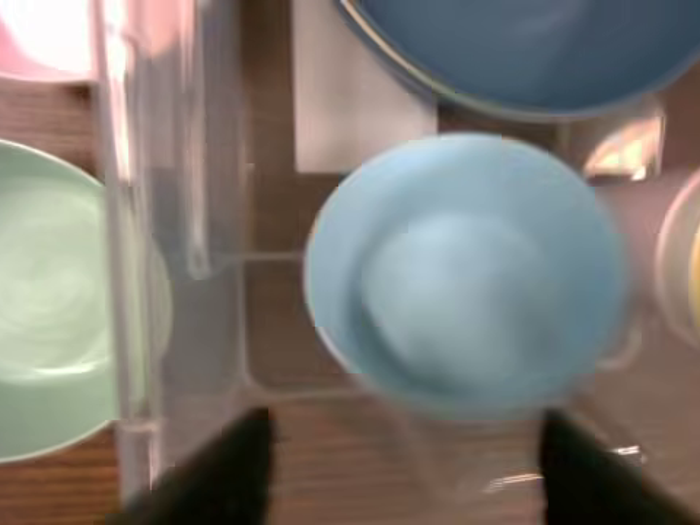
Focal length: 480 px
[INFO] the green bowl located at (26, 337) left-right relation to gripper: left
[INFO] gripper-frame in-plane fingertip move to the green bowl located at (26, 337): 17.1 centimeters to the left, 5.0 centimeters down
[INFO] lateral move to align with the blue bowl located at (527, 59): 5.5 centimeters to the right
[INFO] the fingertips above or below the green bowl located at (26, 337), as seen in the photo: below
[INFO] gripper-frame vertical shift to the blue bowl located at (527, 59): 6.1 centimeters up
